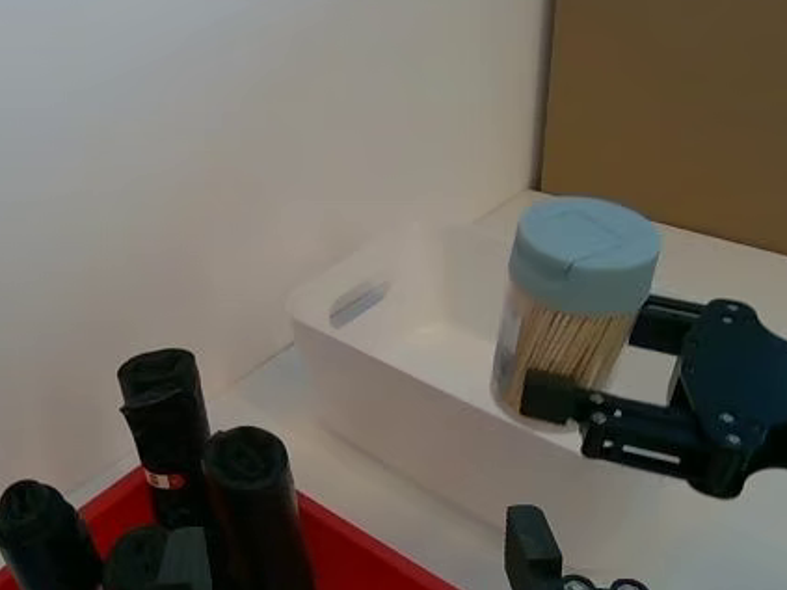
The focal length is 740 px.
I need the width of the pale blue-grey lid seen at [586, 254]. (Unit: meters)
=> The width of the pale blue-grey lid seen at [586, 254] is 0.048 meters.
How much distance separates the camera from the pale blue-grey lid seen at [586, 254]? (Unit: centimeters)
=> The pale blue-grey lid seen at [586, 254] lies at roughly 25.1 centimeters from the camera.
